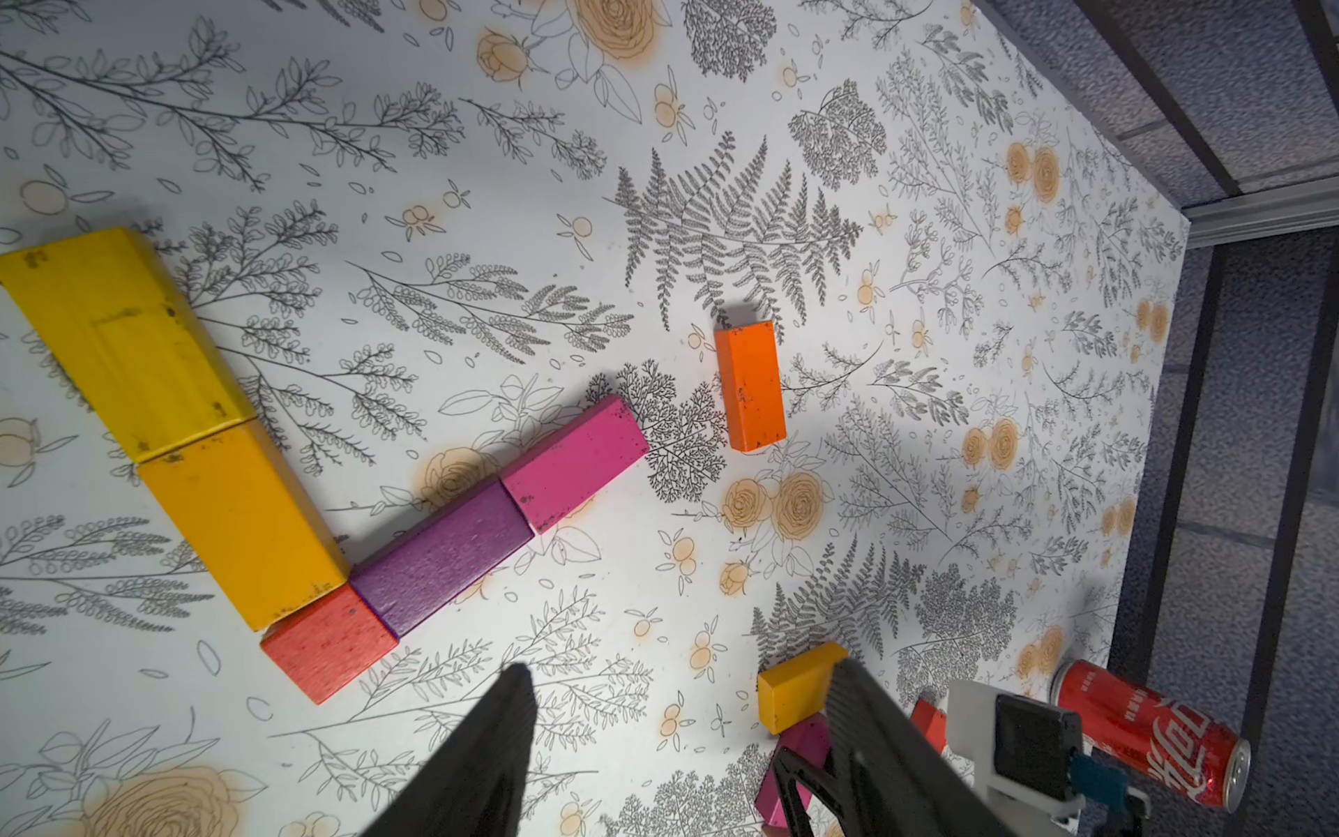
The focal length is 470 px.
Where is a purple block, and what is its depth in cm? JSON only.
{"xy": [462, 542], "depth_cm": 18.5}
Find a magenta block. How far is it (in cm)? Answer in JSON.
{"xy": [583, 455], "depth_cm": 20.4}
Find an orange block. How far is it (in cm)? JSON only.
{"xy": [746, 347], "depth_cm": 23.8}
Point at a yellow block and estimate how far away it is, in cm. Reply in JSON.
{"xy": [230, 492], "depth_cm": 15.1}
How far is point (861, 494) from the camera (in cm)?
30.8
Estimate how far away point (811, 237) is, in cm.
27.0
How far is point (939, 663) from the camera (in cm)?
36.6
